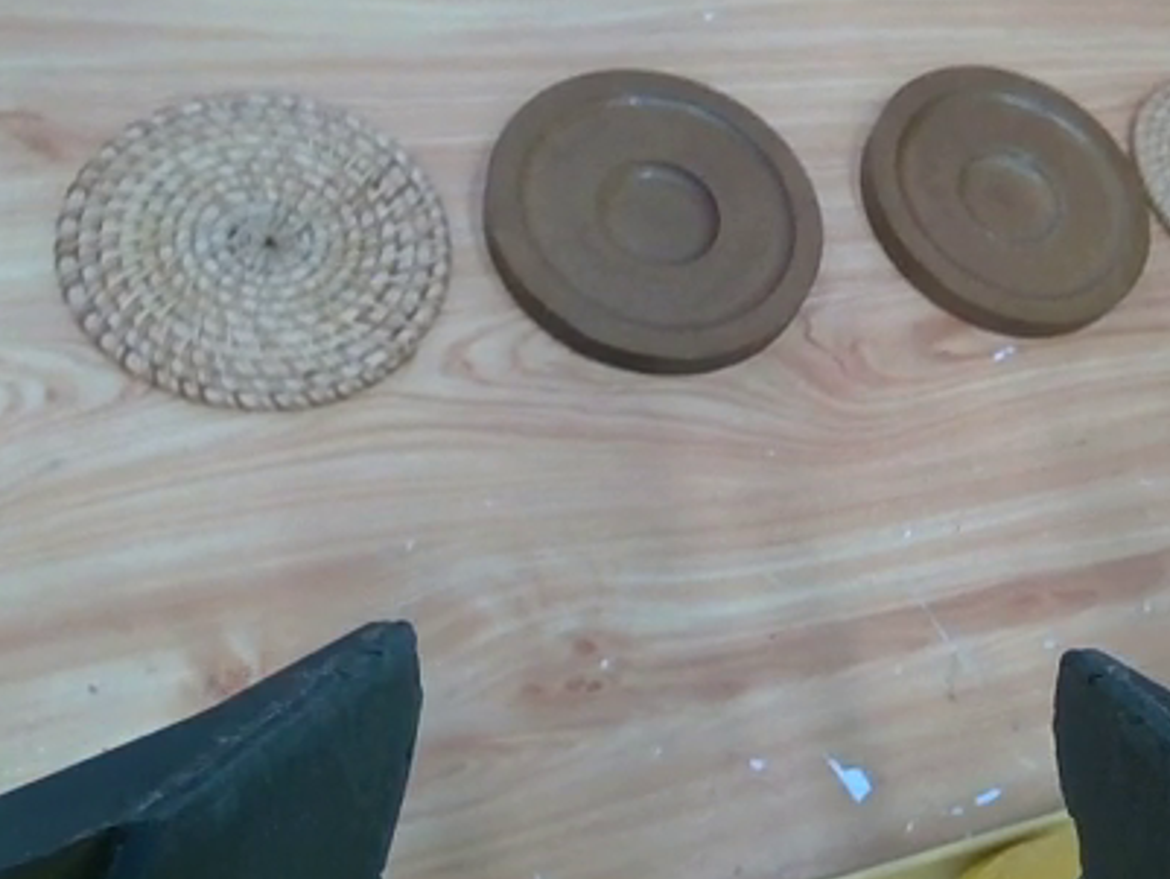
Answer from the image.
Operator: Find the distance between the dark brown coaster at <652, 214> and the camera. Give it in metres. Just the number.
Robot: 0.366
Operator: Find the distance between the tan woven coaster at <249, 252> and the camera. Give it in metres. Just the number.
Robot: 0.330
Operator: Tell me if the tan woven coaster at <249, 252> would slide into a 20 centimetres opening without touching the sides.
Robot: Yes
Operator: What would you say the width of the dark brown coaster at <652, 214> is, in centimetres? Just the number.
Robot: 10.7
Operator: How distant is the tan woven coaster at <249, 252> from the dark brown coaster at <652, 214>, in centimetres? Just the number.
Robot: 12.2
